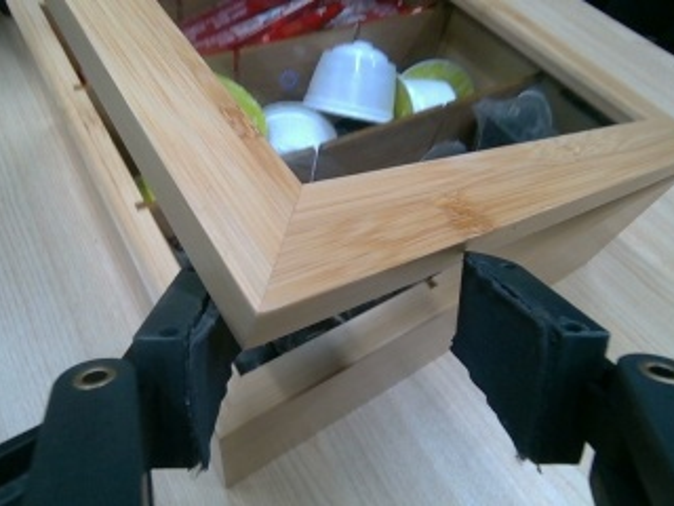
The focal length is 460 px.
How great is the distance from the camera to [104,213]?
23.0 centimetres

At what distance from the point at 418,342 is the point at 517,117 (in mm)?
120

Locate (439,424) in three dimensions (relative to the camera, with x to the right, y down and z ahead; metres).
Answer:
(0.043, 0.074, 0.199)

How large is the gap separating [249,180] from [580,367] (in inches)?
2.52

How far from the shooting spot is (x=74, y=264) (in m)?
0.210

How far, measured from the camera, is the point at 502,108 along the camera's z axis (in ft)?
0.696

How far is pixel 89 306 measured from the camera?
20.0 cm

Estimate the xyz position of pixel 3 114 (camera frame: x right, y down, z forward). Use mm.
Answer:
(-198, -82, 256)

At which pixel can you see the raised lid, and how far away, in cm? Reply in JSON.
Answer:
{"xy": [367, 226], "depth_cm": 9.0}

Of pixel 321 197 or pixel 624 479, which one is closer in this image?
pixel 624 479

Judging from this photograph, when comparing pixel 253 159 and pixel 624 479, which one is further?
pixel 253 159

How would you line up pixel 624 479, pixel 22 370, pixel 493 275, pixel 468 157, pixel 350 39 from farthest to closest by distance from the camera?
pixel 350 39
pixel 22 370
pixel 468 157
pixel 493 275
pixel 624 479

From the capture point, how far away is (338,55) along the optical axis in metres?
0.220

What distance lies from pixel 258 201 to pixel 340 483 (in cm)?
13.8

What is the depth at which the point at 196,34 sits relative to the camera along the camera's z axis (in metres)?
0.234

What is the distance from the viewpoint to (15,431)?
16.6 centimetres

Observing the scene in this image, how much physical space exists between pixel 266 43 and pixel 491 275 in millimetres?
190

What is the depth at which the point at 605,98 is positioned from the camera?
8.58 inches
